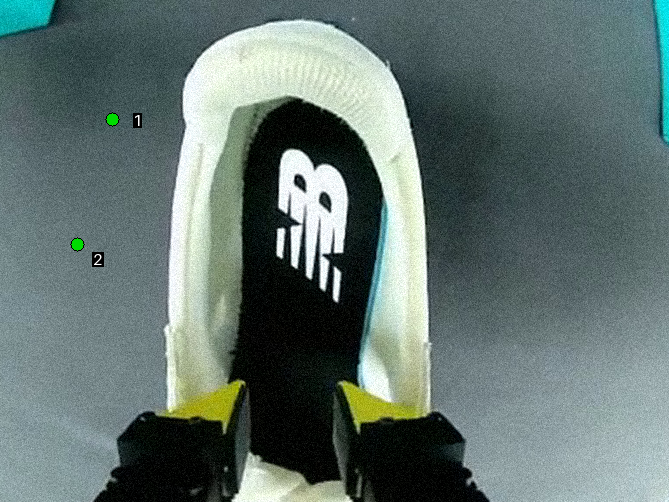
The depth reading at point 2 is 176 mm.
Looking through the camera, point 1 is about 160 mm away.
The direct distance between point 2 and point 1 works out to 77 mm.
